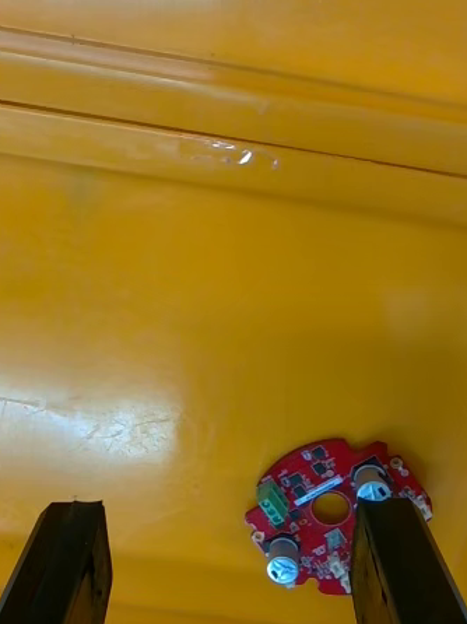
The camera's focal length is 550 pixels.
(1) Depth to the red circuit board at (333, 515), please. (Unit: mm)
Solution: 301 mm
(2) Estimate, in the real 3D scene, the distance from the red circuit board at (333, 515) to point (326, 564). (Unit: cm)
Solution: 2.7 cm
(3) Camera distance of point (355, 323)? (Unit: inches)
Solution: 10.2 in
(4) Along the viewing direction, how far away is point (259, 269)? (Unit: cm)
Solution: 24.8 cm
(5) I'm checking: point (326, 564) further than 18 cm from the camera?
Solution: Yes
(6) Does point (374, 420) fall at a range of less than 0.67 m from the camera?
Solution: Yes
